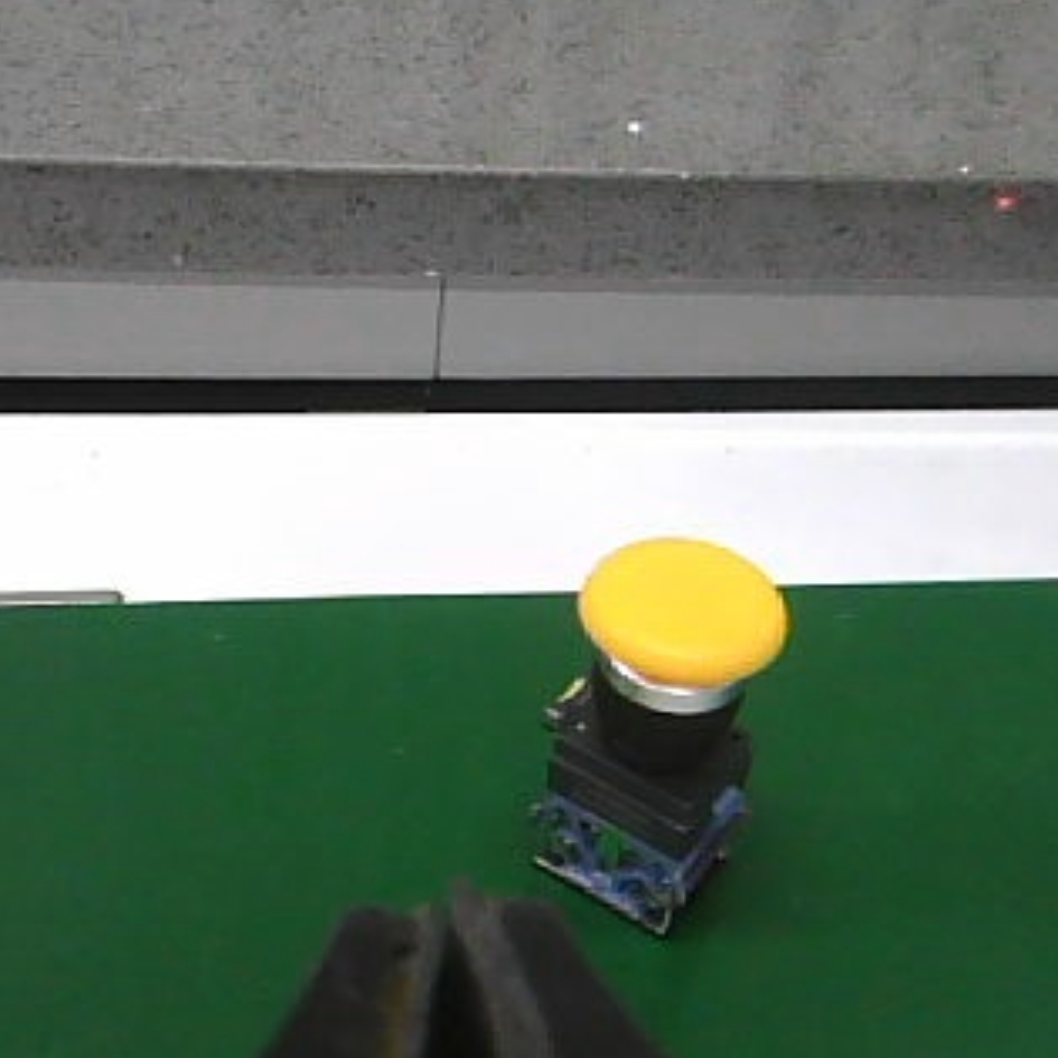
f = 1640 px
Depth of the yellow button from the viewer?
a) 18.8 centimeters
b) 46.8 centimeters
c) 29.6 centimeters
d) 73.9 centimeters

c

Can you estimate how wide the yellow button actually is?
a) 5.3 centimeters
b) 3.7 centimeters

b

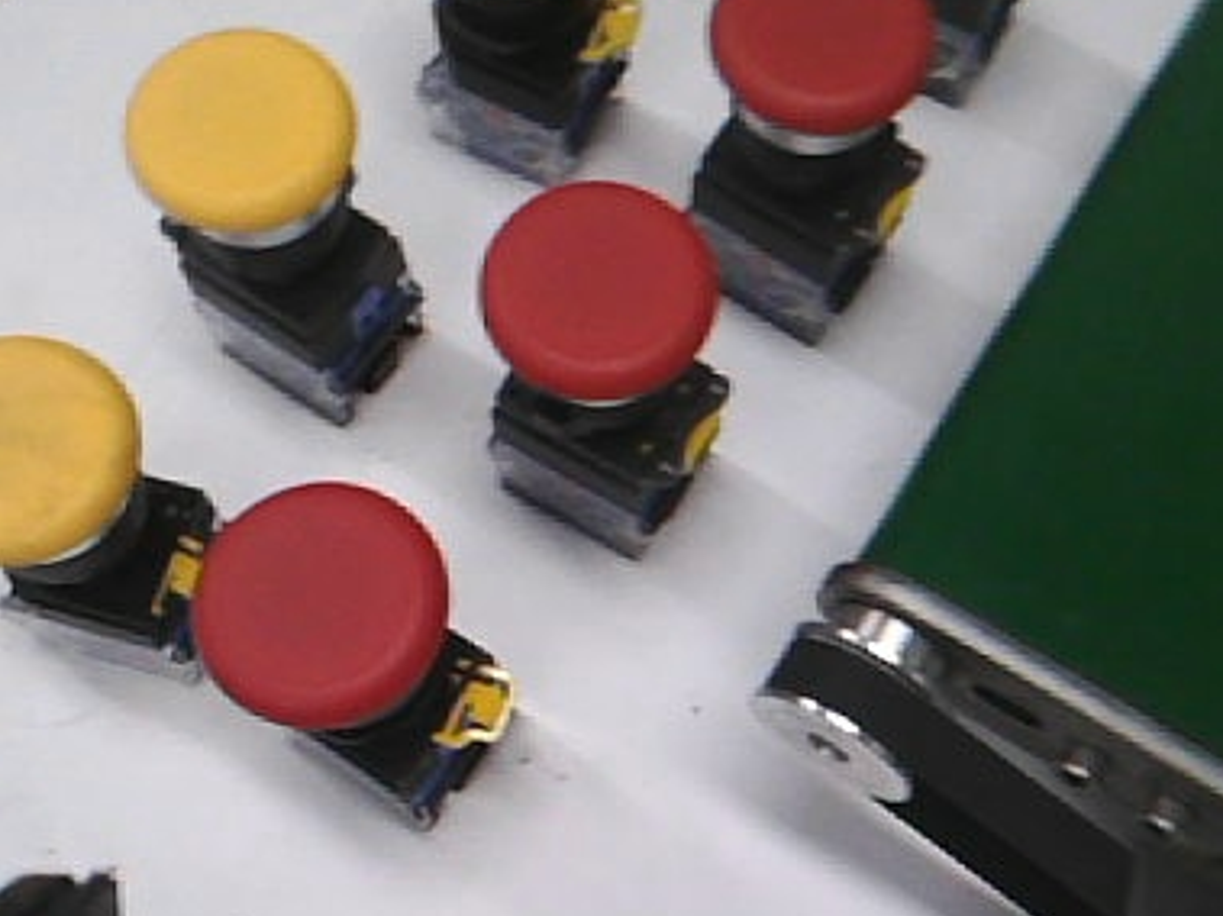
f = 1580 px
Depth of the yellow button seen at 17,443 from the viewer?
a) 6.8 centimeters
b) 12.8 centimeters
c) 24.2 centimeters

c

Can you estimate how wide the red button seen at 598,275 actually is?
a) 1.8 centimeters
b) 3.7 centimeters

b

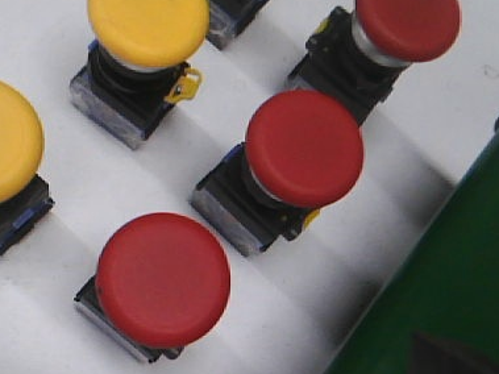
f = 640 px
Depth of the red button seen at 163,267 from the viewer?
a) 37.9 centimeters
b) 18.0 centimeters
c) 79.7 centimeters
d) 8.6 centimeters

b

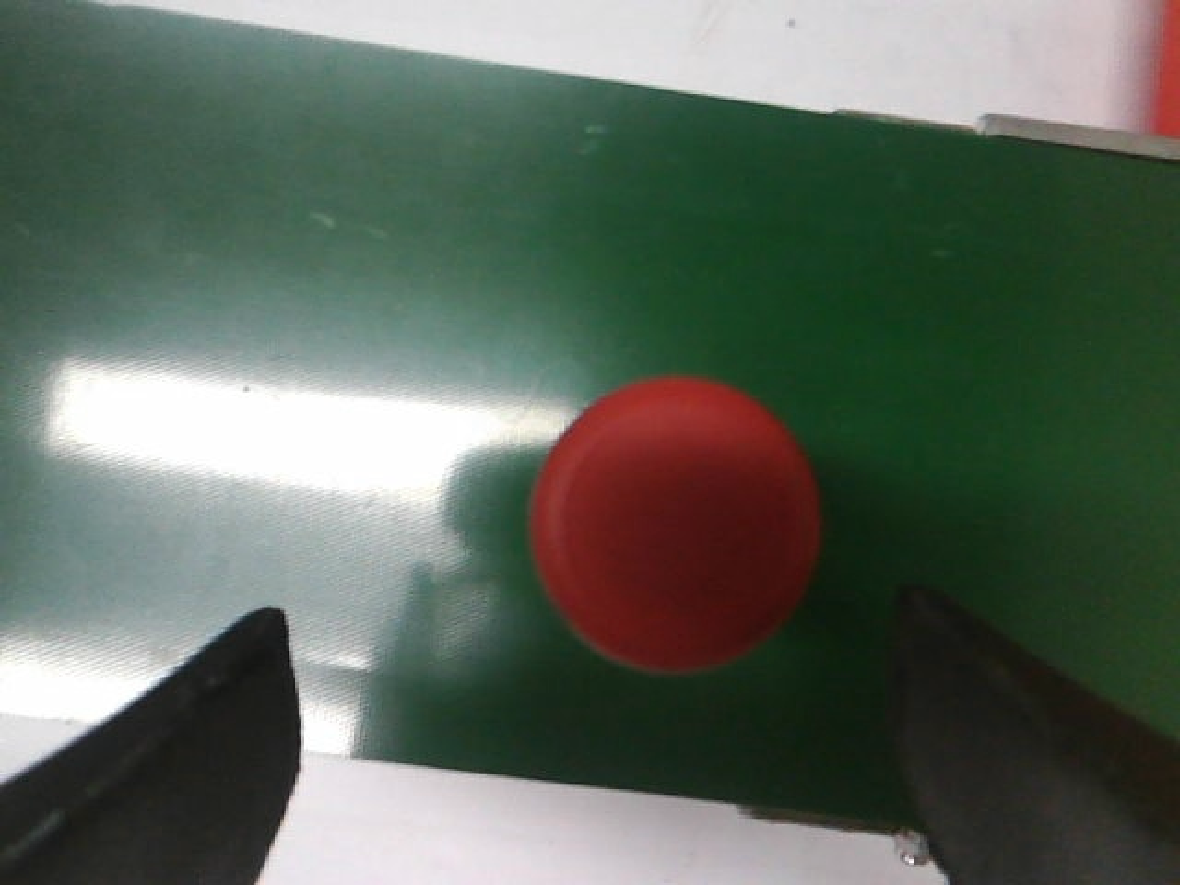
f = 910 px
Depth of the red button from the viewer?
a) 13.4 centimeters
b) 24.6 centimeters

a

